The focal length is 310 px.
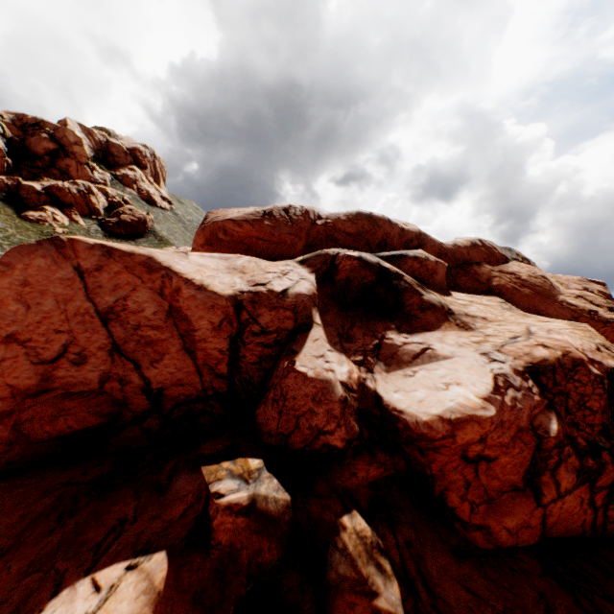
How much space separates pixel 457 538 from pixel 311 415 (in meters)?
7.64

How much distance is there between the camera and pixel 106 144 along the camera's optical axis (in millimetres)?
71312

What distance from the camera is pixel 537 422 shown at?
540 inches

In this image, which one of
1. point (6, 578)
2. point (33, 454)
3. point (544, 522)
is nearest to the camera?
point (6, 578)

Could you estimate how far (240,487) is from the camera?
11.4 m

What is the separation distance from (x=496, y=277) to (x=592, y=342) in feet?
37.6

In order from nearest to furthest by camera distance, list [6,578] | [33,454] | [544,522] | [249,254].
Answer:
[6,578] → [544,522] → [33,454] → [249,254]

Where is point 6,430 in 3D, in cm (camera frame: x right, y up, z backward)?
(-1418, -581, -1448)

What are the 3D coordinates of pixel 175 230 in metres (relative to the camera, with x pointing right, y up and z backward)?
(-29.51, 17.06, -68.69)

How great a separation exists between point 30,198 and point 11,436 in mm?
49829

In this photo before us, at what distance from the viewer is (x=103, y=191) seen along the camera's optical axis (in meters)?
60.9

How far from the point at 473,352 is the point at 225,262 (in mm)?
16439

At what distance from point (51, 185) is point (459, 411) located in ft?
212

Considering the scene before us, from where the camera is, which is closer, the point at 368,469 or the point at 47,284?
the point at 368,469

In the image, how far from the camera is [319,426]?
13750mm

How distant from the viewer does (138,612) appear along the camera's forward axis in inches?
372

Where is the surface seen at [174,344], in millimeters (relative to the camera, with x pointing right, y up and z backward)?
(-7405, -2112, -17109)

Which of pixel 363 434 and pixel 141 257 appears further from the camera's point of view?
pixel 141 257

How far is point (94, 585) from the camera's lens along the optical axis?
9750mm

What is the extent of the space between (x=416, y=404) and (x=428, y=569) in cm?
582

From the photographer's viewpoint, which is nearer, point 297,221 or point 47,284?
point 47,284

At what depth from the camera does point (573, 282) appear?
37438 mm

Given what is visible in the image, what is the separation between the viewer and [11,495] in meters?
12.1
